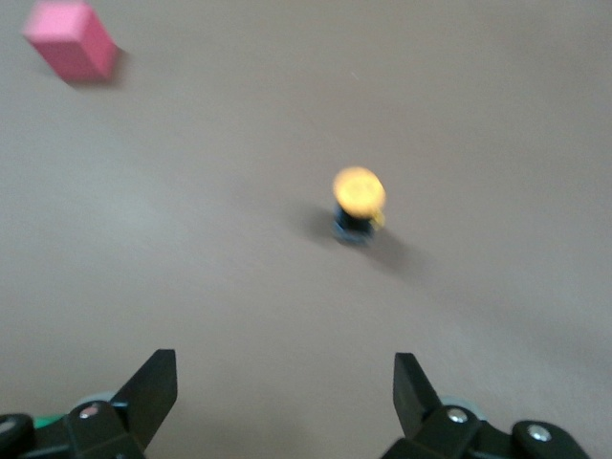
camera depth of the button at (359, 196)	10.8 in
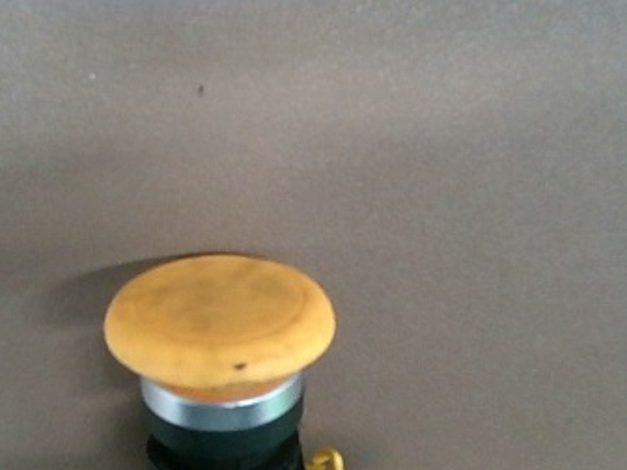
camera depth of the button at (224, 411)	4.6 in
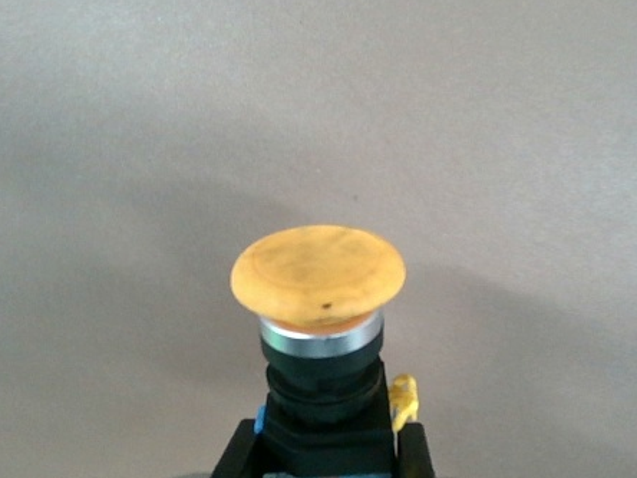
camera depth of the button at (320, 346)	4.8 in
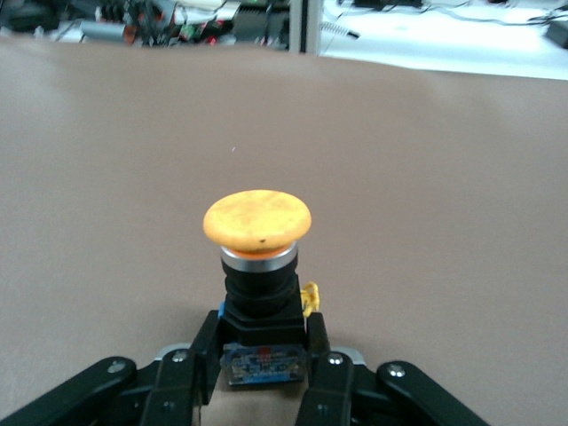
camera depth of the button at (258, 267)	4.7 in
